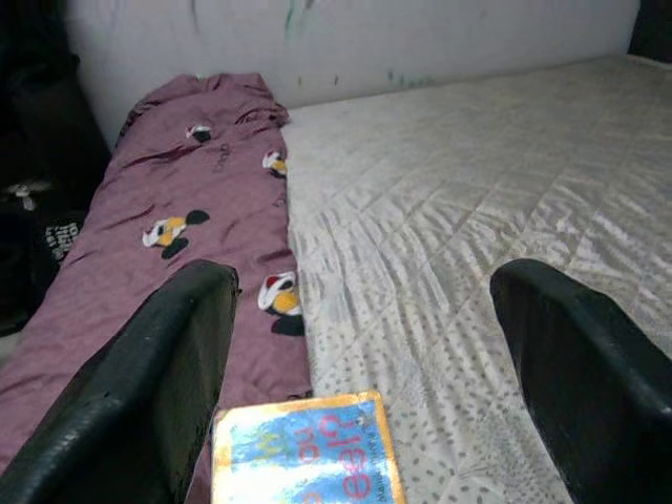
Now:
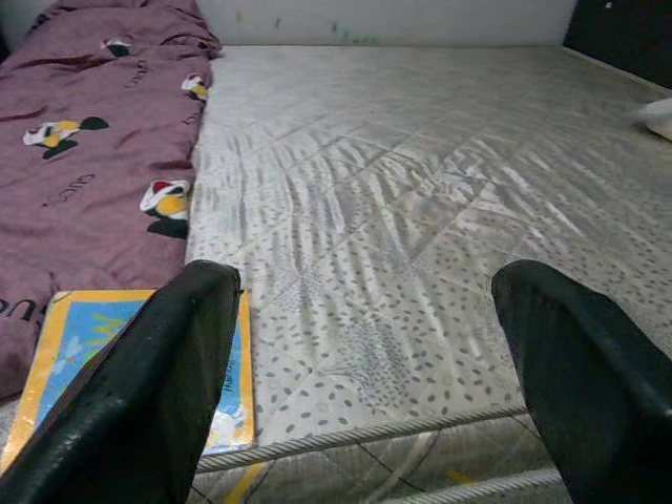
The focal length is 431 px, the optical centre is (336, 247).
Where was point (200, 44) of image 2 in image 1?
[270, 116]
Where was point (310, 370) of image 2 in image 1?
[451, 471]
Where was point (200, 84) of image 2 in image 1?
[278, 159]
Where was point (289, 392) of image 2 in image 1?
[437, 497]
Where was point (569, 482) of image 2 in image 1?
on the gripper
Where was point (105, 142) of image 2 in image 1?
[212, 236]
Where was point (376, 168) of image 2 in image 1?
[465, 233]
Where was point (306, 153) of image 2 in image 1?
[393, 224]
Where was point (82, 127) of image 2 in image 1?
[188, 222]
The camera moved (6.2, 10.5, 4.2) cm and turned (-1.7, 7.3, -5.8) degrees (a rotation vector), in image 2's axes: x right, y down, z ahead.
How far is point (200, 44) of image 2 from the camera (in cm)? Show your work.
In image 1: (270, 116)
Lens distortion: small
Corrected for the turn = (270, 116) rotated by (1.7, -7.3, 5.8) degrees = (226, 89)
Parallax in y = 89 - 44 = 45 px
Pixels from centre = 89 - 247 = -158 px
Depth = (focal length * move down - pixels from centre * move ahead) / parallax = (431 * 10.5 - (-158) * 4.2) / 45 = (4525.5 - (-663.6)) / 45 = 5189.1 / 45 = 115.3 cm
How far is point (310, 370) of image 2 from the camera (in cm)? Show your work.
In image 1: (451, 471)
Lens distortion: small
Corrected for the turn = (451, 471) rotated by (1.7, -7.3, 5.8) degrees = (371, 458)
Parallax in y = 458 - 370 = 88 px
Pixels from centre = 458 - 247 = 211 px
Depth = (focal length * move down - pixels from centre * move ahead) / parallax = (431 * 10.5 - 211 * 4.2) / 88 = (4525.5 - 886.2) / 88 = 3639.3 / 88 = 41.4 cm
